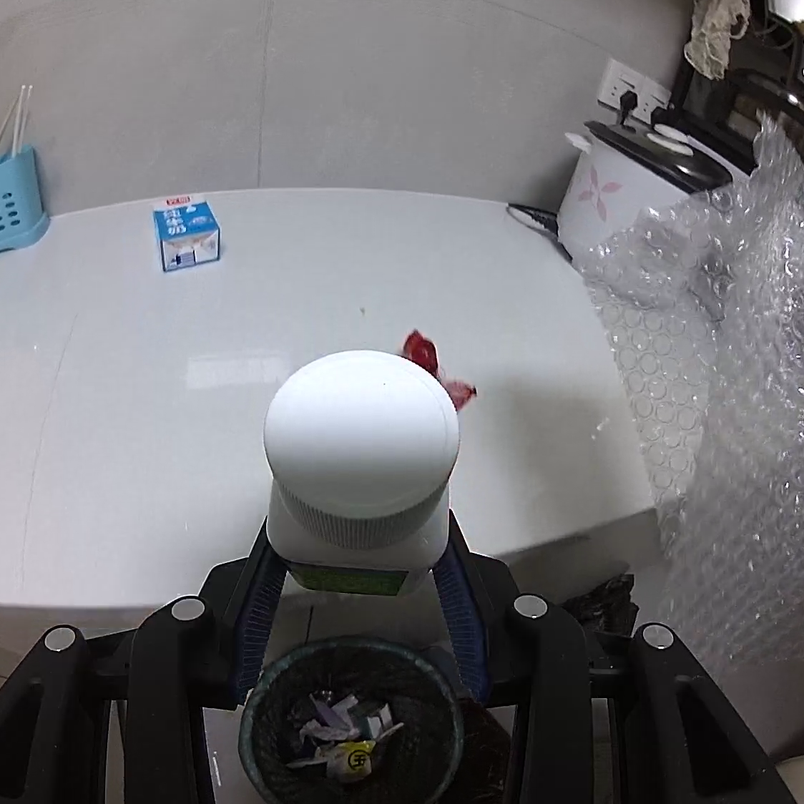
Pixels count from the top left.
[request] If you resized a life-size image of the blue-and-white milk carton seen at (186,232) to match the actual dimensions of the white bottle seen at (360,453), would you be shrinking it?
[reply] yes
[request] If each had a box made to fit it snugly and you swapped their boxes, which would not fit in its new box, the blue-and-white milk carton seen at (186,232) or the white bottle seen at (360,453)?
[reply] the blue-and-white milk carton
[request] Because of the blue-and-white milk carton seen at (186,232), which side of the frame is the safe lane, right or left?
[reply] right
